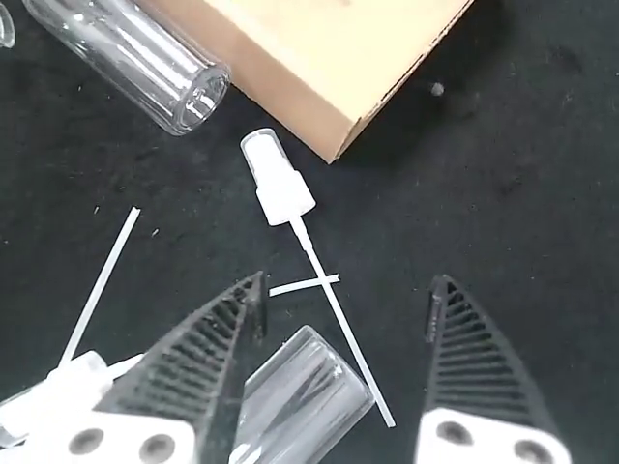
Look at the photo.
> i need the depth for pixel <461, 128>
22.3 centimeters.
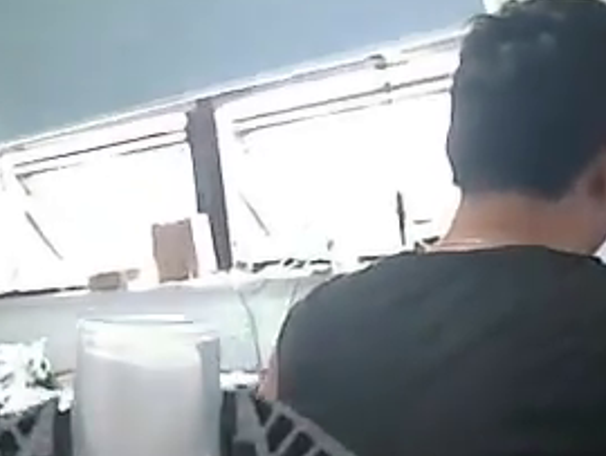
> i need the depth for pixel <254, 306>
311.3 centimeters.
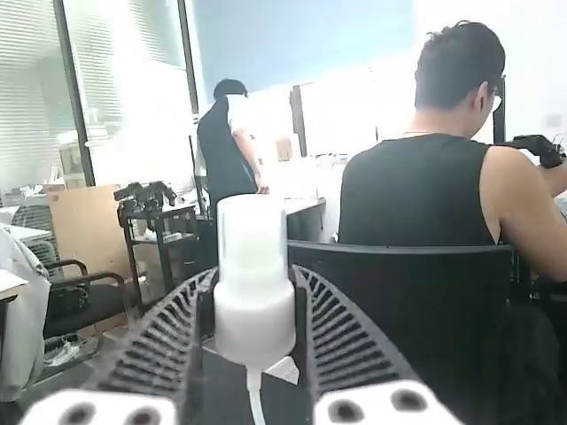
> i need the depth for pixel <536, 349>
77.5 centimeters.
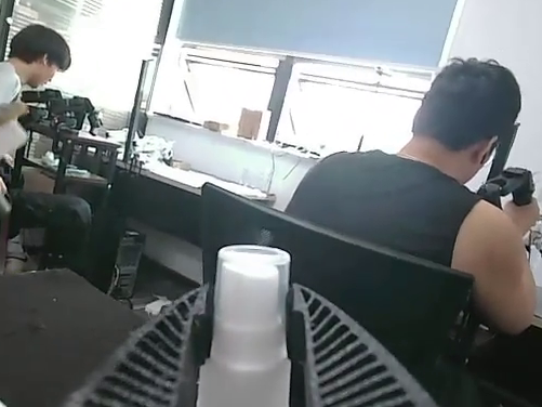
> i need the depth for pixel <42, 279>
68.3 centimeters.
